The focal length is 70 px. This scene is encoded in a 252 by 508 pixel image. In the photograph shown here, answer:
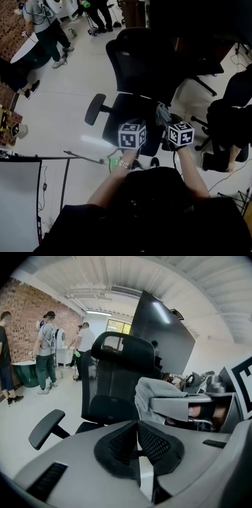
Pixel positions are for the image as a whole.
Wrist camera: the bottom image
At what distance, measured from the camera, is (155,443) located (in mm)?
60

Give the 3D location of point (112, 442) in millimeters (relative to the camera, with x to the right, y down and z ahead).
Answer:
(-14, 56, 58)

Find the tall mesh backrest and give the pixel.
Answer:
(120, 371)

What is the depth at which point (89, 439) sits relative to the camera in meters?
0.056

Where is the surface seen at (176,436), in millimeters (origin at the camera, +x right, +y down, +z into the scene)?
(44, 51, 50)

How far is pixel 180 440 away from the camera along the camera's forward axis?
43 millimetres

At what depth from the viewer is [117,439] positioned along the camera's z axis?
0.212ft

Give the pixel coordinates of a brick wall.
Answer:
[18, 320]

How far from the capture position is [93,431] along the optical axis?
71 millimetres

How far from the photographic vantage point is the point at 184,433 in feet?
0.162

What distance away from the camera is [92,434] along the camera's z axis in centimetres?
6.5

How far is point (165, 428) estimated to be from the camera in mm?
70

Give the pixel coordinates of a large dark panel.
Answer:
(163, 335)
